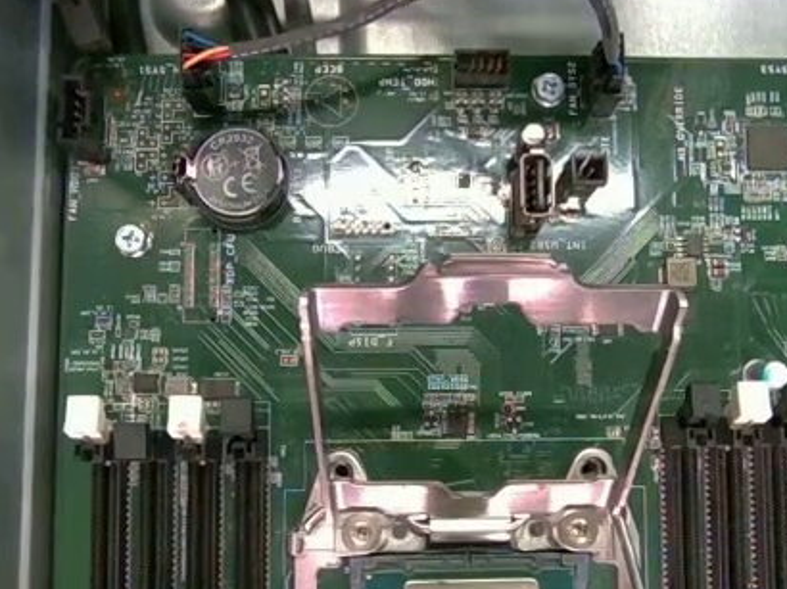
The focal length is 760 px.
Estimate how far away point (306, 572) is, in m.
0.164
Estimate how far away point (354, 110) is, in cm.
17.5
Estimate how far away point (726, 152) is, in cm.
17.7
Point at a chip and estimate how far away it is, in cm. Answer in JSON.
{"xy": [766, 141], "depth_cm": 17.6}
